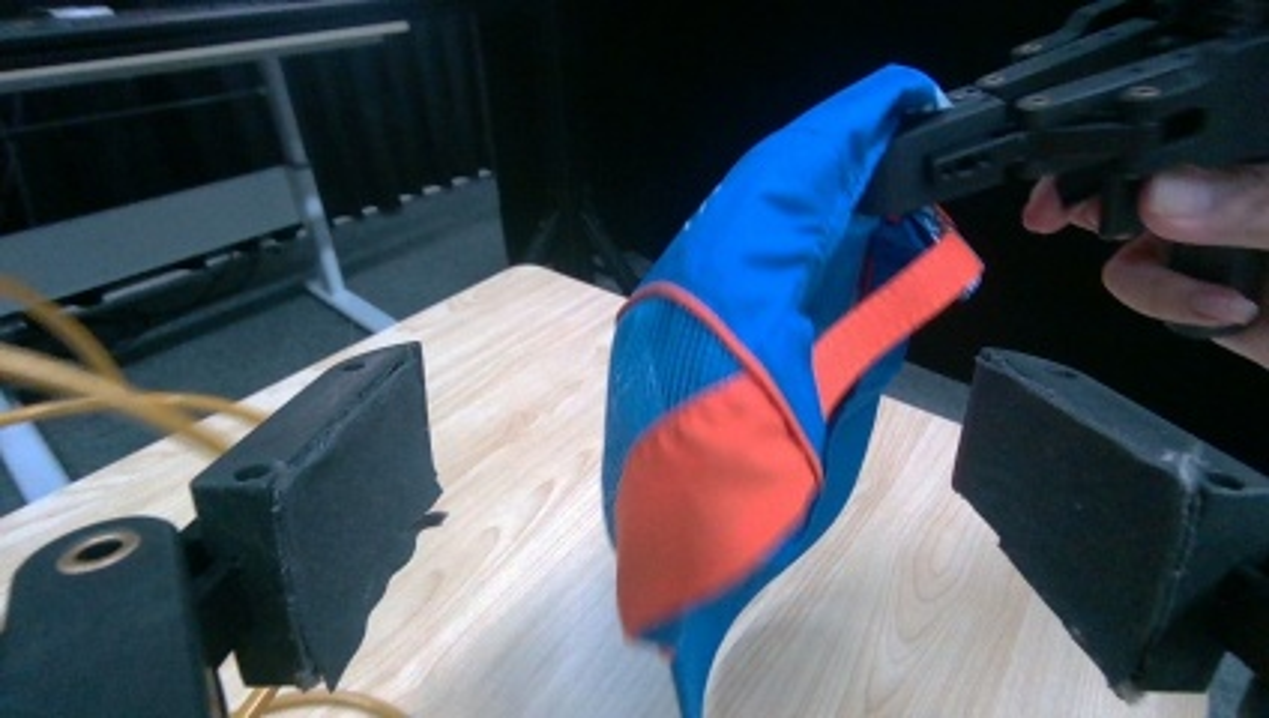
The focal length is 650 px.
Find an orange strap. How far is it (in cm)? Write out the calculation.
Pixel: (935, 276)
Opposite edges: (867, 298), (903, 338)
Apparent size = √((903 − 867)² + (338 − 298)²) = 54 px
Actual size ≈ 1.4 cm
Distance from the camera = focal length × actual size / apparent size = 650 × 1.4 / 54 = 16.9 cm
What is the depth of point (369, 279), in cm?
195.5
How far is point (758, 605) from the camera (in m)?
0.351
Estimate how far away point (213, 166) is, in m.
1.715
